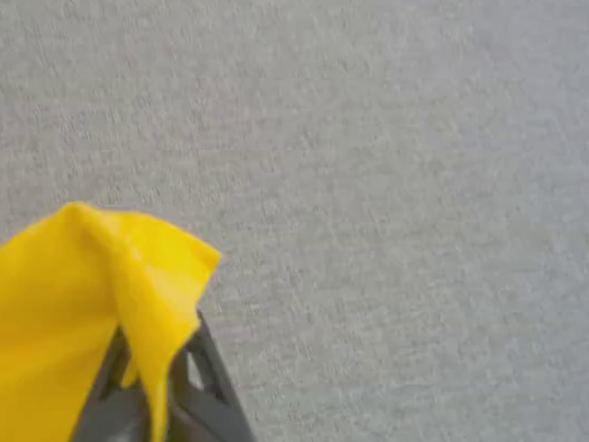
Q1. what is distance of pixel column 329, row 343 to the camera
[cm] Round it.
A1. 19 cm

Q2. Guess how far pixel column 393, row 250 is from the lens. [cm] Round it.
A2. 21 cm

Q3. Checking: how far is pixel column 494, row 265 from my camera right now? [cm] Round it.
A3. 22 cm

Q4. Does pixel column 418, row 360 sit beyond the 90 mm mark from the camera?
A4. yes

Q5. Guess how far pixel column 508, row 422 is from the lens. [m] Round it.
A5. 0.20 m

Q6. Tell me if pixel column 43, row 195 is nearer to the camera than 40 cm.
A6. yes

